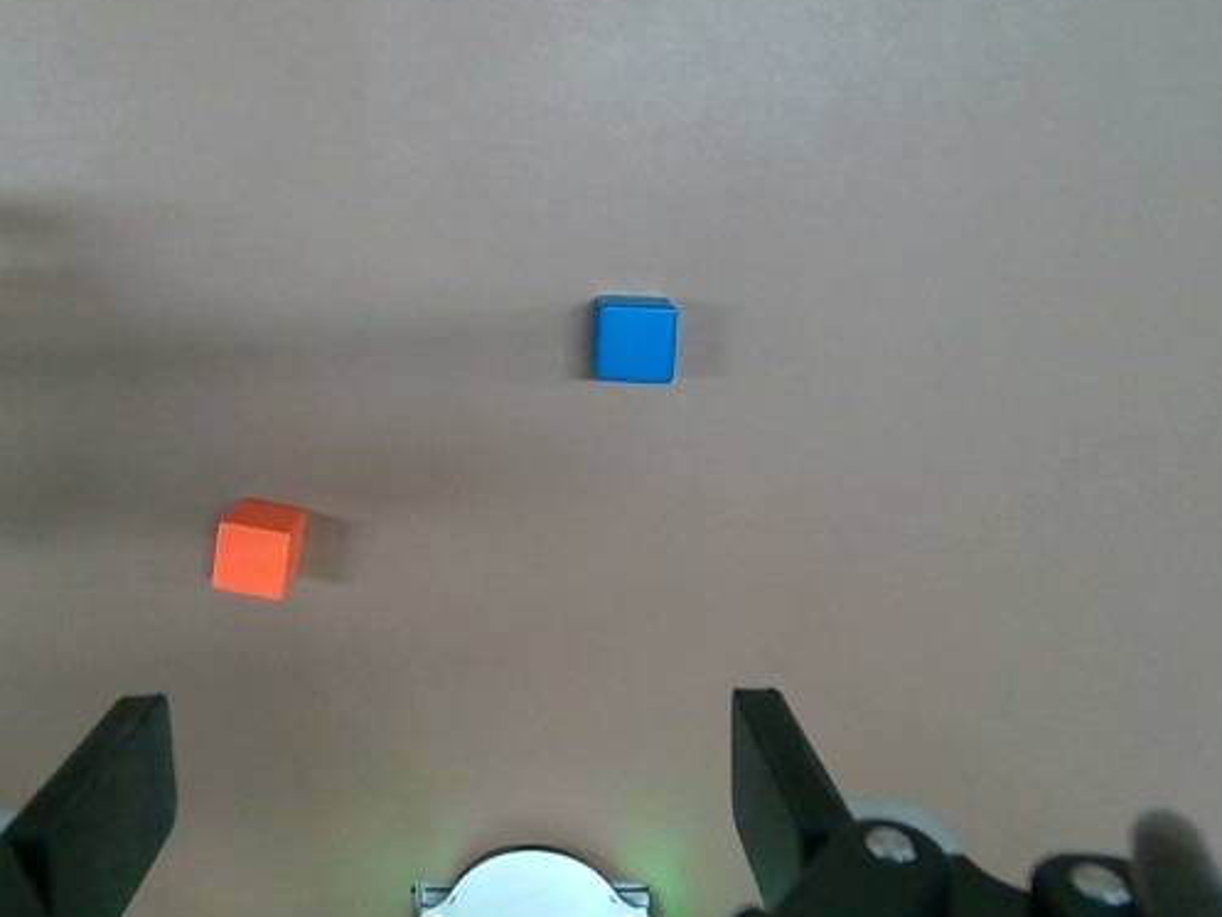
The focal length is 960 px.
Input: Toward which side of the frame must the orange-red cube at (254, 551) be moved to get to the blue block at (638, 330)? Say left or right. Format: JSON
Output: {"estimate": "right"}
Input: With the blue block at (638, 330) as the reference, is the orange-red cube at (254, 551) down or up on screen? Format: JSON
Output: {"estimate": "down"}
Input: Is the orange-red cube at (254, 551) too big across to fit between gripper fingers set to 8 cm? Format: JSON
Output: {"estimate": false}
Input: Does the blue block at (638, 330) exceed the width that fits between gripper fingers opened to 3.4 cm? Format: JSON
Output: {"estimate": true}
